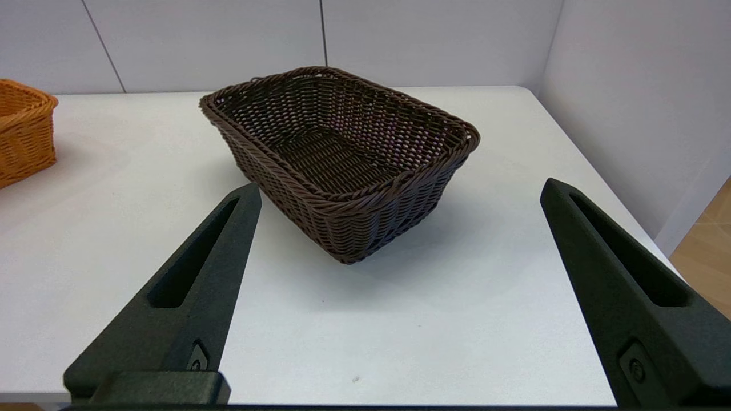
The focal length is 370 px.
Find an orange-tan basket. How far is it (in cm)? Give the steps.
Position in the image: (26, 103)
Endpoints: (28, 87), (28, 176)
Span in pixels = 176 - 87 = 89 px
True span ~ 12.5 cm
Depth = focal length * true span / span in pixels = 370 * 12.5 / 89 = 52.0 cm
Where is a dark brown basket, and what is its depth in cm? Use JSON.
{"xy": [351, 152], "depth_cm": 49.7}
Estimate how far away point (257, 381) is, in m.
0.27
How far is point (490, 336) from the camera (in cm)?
29.1
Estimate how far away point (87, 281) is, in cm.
35.4
